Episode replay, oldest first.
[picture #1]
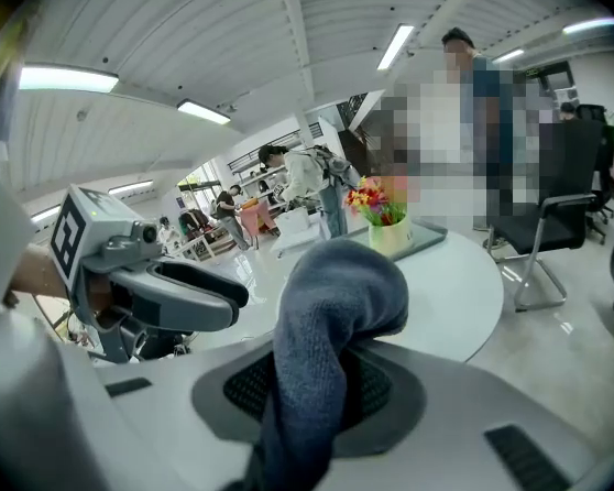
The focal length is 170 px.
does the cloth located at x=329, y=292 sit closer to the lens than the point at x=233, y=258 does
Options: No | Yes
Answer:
Yes
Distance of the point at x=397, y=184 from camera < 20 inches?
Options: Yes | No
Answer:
Yes
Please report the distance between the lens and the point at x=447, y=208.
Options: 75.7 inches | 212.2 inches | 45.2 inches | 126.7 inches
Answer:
75.7 inches
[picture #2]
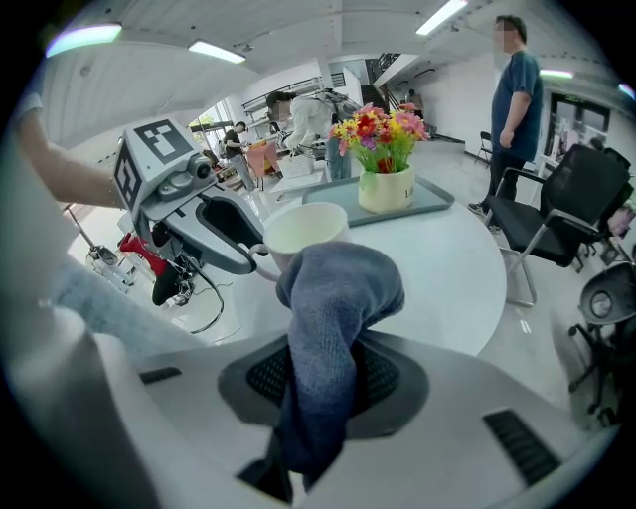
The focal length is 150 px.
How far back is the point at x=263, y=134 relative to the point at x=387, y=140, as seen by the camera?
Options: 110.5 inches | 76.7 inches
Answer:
110.5 inches
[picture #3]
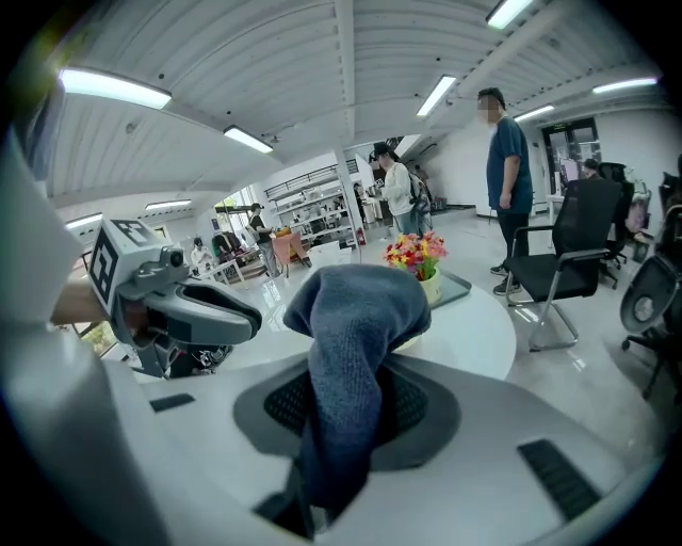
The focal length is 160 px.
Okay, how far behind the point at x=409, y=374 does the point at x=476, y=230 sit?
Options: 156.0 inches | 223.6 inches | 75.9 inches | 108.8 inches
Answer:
108.8 inches
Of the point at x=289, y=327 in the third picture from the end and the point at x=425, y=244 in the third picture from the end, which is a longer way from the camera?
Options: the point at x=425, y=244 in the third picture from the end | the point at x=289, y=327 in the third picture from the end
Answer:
the point at x=425, y=244 in the third picture from the end
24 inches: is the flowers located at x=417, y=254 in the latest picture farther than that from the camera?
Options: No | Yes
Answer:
No
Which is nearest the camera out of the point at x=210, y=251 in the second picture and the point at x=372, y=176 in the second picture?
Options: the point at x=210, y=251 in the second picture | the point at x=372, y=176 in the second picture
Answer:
the point at x=210, y=251 in the second picture
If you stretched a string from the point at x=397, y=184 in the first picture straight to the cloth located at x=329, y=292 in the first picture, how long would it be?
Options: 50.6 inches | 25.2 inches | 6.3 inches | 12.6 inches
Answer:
12.6 inches
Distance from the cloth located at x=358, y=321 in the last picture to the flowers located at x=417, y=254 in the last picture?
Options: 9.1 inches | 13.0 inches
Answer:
13.0 inches
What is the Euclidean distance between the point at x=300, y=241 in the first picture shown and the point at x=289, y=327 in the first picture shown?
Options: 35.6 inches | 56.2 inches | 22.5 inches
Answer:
56.2 inches
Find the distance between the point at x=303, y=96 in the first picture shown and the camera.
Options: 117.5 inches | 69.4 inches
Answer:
117.5 inches
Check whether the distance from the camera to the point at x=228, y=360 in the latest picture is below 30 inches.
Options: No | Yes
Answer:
No
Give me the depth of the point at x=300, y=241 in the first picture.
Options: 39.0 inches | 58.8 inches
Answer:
58.8 inches
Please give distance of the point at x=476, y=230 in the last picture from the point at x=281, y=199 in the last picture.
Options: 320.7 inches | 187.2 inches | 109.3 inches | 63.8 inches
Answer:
187.2 inches
